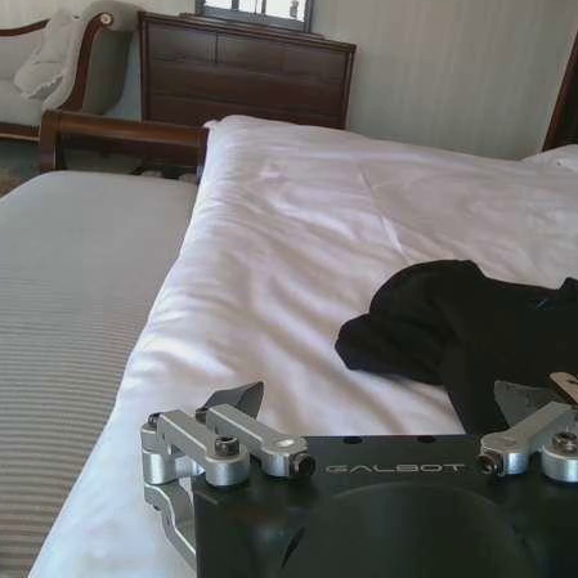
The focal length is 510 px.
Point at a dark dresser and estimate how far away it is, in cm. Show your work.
Position in the image: (209, 70)
Edge pixels: (141, 67), (349, 83)
Apparent span = √((349 − 141)² + (83 − 67)²) = 209 px
Real span ≈ 113.3 cm
Distance = focal length × real span / apparent span = 510 × 113.3 / 209 = 276.5 cm
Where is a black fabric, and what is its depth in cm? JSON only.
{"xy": [455, 327], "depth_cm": 49.2}
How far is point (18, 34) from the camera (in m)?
2.856
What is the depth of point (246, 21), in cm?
305.7
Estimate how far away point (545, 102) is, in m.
3.616
